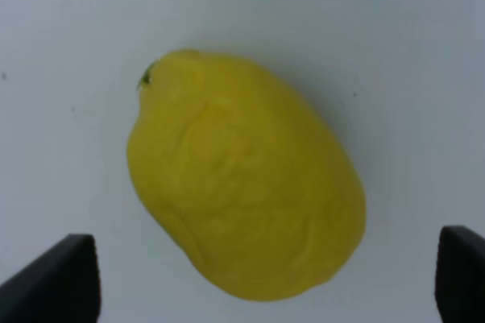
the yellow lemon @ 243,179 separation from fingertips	3 centimeters
